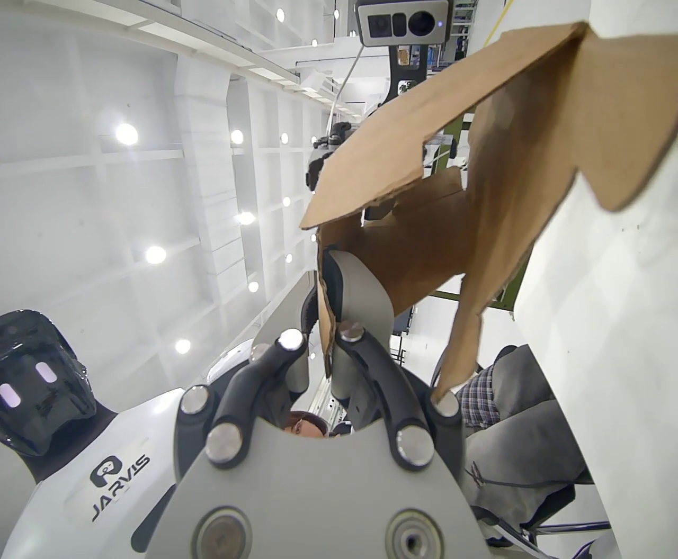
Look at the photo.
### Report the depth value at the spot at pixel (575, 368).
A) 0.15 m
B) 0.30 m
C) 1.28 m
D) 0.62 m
B

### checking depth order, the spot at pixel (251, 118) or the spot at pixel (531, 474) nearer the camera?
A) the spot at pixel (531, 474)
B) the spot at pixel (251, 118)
A

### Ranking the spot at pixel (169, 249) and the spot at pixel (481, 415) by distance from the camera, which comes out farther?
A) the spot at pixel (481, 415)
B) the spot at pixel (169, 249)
B

